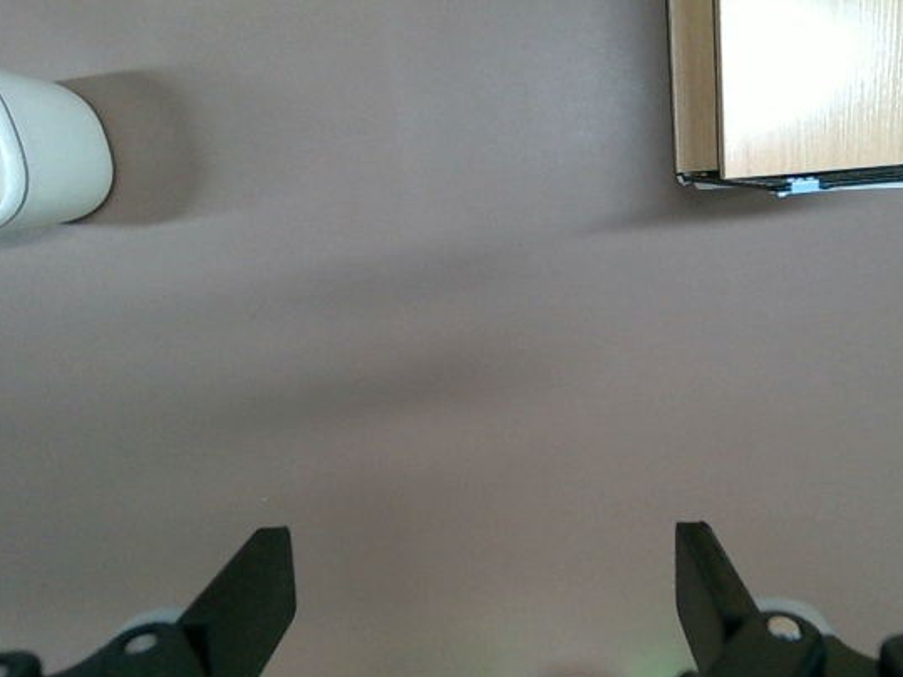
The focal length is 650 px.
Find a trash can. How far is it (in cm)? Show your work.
Position in the image: (42, 151)
Opposite edges: (51, 82), (51, 225)
Span in the image = 225 - 82 = 143 px
Actual span: about 12.1 cm
Distance = focal length * actual span / span in the image = 650 * 12.1 / 143 = 55.0 cm
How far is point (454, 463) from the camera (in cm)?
66.3
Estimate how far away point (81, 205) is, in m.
0.568
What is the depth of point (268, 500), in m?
0.670
